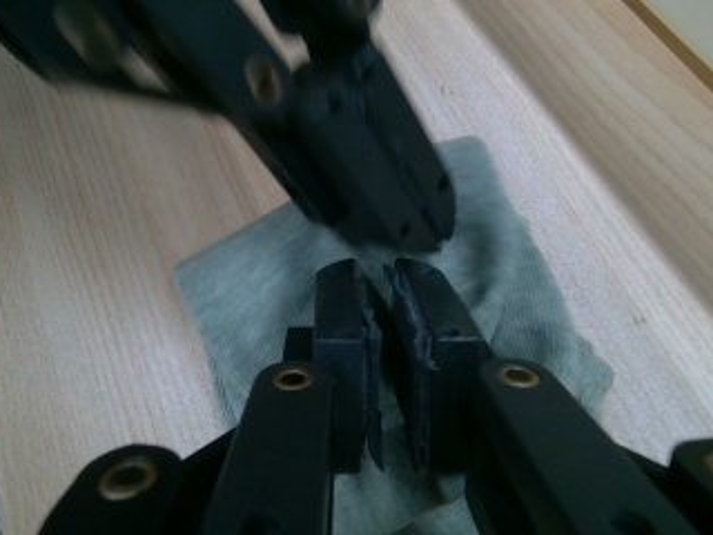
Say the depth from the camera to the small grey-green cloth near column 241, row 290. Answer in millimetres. Close to 118 millimetres.
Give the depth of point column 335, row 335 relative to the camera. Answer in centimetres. The camera is 6.7 centimetres from point column 335, row 335.
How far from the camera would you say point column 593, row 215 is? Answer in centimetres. Roughly 13.0 centimetres from the viewpoint.
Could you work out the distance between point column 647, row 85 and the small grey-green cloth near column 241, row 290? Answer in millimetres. My estimate is 128 millimetres.
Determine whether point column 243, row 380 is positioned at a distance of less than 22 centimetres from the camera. yes
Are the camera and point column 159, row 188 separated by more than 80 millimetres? yes
